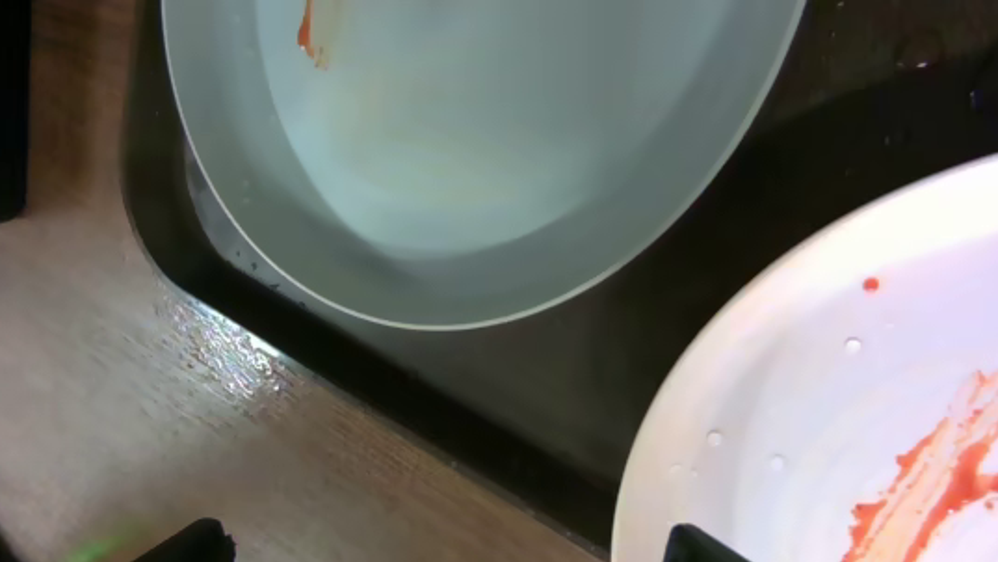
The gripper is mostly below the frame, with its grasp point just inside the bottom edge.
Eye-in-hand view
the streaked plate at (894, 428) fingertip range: 11 centimeters
